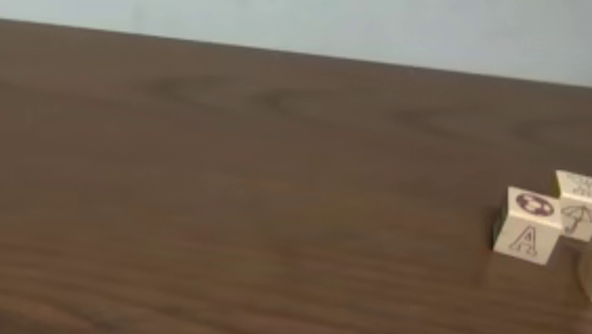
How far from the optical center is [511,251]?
414 millimetres

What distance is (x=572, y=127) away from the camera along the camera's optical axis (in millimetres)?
579

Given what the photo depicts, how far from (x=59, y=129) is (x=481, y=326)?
28.8cm

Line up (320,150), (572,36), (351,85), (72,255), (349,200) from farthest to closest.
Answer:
(572,36), (351,85), (320,150), (349,200), (72,255)

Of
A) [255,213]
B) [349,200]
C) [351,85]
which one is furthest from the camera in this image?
[351,85]

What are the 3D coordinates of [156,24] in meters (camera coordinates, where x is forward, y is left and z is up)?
(0.599, 0.126, 0.128)

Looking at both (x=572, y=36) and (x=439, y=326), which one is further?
(x=572, y=36)

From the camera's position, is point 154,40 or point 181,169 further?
point 154,40

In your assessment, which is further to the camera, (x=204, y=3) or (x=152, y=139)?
(x=204, y=3)

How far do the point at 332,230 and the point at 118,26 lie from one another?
310 millimetres

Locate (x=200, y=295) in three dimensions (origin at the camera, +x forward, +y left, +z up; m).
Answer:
(0.341, 0.049, -0.064)

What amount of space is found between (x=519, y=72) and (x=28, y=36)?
0.444 metres

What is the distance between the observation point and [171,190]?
413mm

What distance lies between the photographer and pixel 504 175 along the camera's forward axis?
49.6cm

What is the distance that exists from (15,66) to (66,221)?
19.9 centimetres

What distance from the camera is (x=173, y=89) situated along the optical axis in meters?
0.523

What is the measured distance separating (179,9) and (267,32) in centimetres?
8.2

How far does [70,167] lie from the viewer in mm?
413

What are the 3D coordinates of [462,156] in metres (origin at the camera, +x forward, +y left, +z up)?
(0.507, -0.118, 0.008)

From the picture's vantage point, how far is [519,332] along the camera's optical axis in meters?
0.361

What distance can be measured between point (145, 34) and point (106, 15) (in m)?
0.039

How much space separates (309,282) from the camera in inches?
14.38

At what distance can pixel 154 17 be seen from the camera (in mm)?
596
